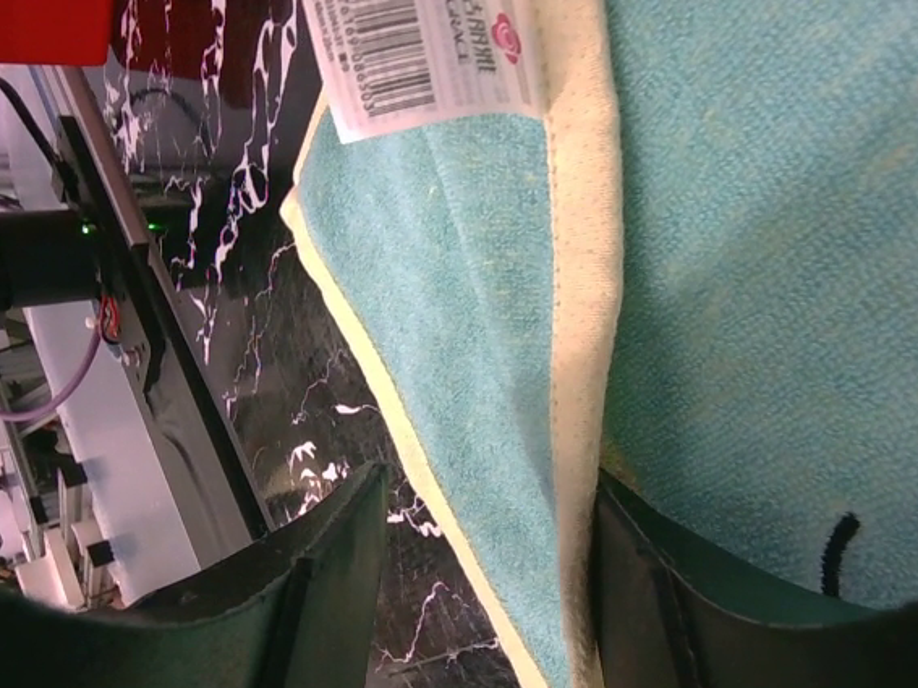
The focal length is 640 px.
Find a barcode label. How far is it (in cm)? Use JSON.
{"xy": [405, 63], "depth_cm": 11.4}
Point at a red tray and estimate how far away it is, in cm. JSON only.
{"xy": [5, 31], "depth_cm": 31.5}
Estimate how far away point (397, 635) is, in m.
0.259
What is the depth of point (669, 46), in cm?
11.6
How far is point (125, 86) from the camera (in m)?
0.355
